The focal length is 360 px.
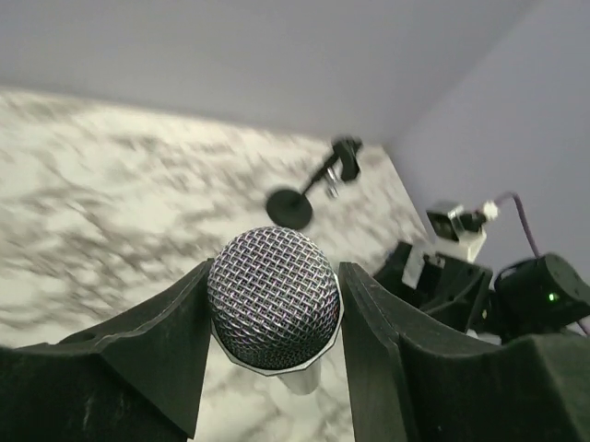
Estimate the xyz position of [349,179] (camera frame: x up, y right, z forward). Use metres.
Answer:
(0.077, 0.087, 0.602)

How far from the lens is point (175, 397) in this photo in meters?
0.095

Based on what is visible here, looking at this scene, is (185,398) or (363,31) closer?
(185,398)

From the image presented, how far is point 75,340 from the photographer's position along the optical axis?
7.3cm

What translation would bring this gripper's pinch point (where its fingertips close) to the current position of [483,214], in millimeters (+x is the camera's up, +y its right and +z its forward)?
(31, 206, 236)

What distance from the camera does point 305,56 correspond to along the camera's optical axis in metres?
0.724

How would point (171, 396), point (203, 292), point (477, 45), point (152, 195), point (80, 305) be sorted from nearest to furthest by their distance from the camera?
point (171, 396) < point (203, 292) < point (80, 305) < point (152, 195) < point (477, 45)

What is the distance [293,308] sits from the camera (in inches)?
4.84

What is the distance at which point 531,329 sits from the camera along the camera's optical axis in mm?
371

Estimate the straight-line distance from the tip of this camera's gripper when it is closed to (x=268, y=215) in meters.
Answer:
0.592

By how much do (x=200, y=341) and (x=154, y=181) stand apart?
58.3 cm

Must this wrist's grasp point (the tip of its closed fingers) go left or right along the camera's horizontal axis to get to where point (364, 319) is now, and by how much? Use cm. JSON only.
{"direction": "right", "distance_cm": 2.4}

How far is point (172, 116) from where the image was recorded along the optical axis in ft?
2.460

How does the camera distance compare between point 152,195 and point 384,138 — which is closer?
point 152,195

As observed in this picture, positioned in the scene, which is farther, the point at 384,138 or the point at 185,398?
the point at 384,138

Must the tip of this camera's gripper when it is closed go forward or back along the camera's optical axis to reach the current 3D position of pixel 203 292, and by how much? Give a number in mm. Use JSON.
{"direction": "back", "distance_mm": 25}

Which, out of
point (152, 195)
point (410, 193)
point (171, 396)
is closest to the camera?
point (171, 396)

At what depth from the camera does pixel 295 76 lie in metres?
0.766

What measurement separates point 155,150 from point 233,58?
229mm

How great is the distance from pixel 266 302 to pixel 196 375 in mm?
32

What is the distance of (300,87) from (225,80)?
0.171 meters

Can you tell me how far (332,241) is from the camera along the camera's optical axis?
790 mm

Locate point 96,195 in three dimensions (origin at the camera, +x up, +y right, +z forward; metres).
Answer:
(0.048, -0.325, 0.579)

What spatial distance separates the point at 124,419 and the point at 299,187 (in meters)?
0.770

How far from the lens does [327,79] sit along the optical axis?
0.798m

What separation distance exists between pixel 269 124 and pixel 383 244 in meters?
0.399

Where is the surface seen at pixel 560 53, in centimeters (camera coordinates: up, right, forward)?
(36.4, 55.7, 75.8)
